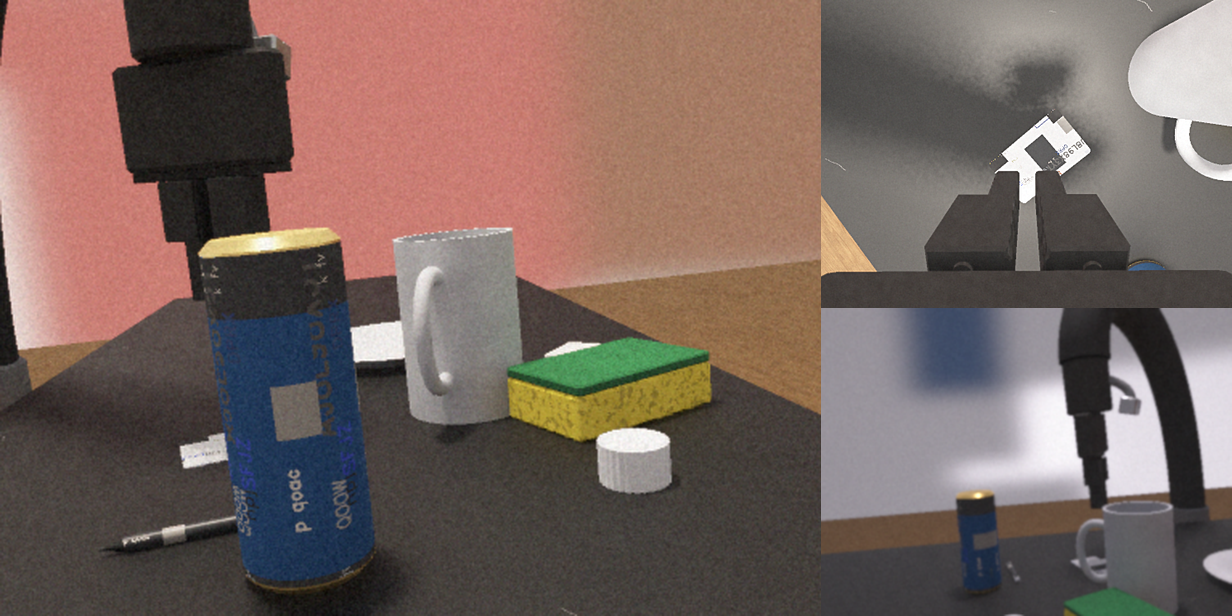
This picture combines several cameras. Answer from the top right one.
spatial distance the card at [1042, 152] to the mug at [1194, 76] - 13.3 cm
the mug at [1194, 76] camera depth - 12.4 cm
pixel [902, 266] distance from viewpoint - 26.3 cm
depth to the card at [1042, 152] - 22.7 cm
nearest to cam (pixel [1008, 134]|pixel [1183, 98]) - pixel [1183, 98]
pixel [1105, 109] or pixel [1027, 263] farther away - pixel [1027, 263]
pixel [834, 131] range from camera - 23.0 cm
